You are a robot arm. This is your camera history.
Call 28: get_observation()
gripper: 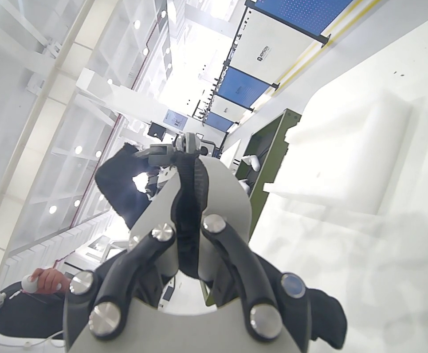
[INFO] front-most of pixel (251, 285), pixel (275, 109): pixel (251, 285)
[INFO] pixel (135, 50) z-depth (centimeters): 586
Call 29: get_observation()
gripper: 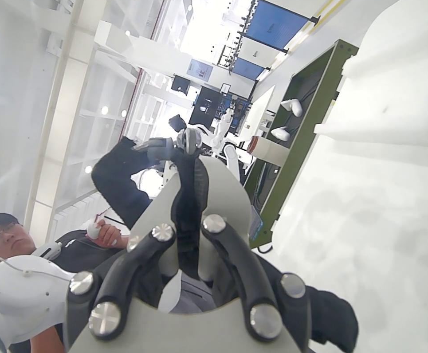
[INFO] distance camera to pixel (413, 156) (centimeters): 30
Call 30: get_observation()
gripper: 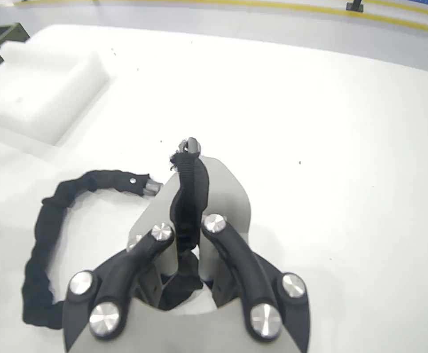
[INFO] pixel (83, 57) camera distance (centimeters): 31
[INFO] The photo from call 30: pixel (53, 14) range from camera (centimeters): 227
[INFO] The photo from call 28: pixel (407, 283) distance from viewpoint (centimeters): 21
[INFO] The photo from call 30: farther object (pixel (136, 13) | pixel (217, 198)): pixel (136, 13)
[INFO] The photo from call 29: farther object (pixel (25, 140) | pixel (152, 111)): pixel (152, 111)
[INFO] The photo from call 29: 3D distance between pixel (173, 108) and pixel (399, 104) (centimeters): 662
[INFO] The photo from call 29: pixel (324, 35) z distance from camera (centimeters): 301
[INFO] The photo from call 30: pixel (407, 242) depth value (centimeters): 22
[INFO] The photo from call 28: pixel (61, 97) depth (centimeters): 378
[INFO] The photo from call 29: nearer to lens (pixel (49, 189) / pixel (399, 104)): pixel (399, 104)
